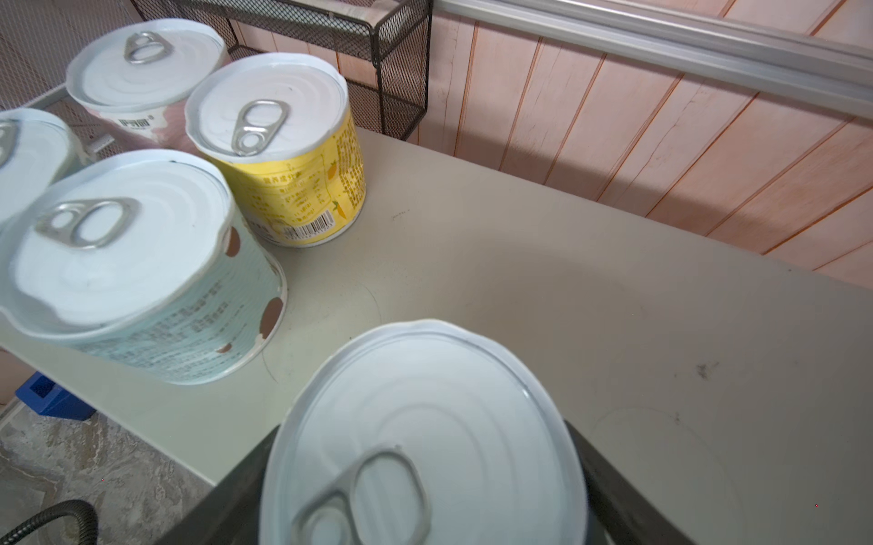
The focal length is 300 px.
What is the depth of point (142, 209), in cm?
11.3
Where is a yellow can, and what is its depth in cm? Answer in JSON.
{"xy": [268, 114], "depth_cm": 14.0}
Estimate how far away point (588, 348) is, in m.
0.15
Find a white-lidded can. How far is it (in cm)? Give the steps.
Pixel: (141, 277)
Endpoints: (113, 360), (180, 152)
Span in the image = sqrt((180 - 113)**2 + (360 - 152)**2) = 219 px
Actual span ~ 7.8 cm
Depth = focal length * actual span / span in the image = 300 * 7.8 / 219 = 10.7 cm
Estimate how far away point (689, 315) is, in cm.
15.8
